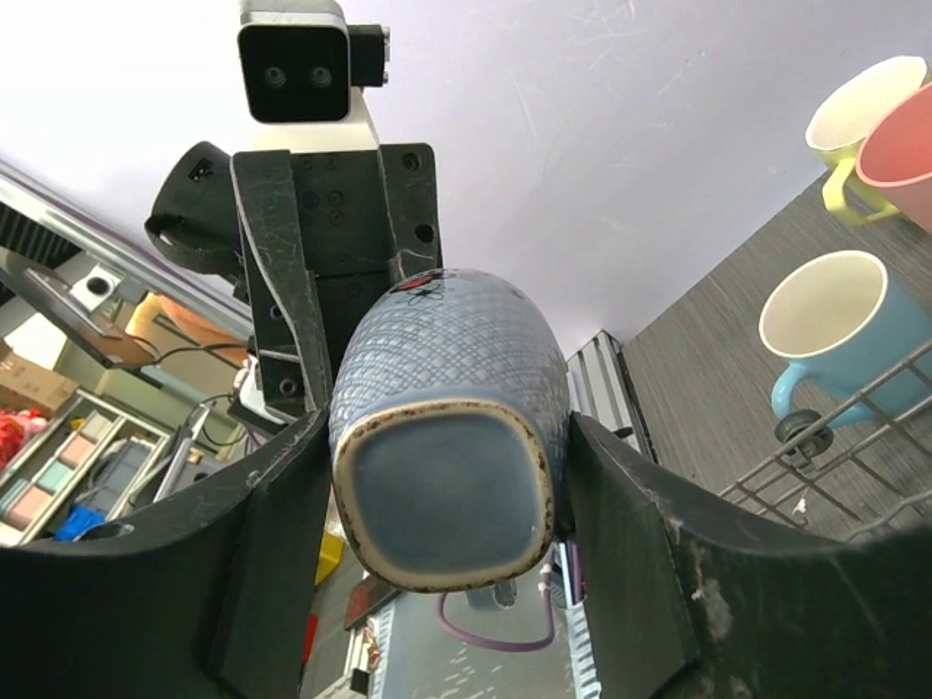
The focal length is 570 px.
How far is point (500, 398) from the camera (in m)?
0.11
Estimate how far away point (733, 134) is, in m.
0.63
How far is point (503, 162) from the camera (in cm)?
66.2
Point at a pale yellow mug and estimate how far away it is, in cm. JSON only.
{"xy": [855, 108], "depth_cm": 43.9}
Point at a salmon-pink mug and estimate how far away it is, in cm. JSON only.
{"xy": [894, 159], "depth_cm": 37.5}
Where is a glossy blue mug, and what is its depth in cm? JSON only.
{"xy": [820, 334], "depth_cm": 39.9}
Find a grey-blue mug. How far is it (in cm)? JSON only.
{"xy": [452, 407], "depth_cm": 10.6}
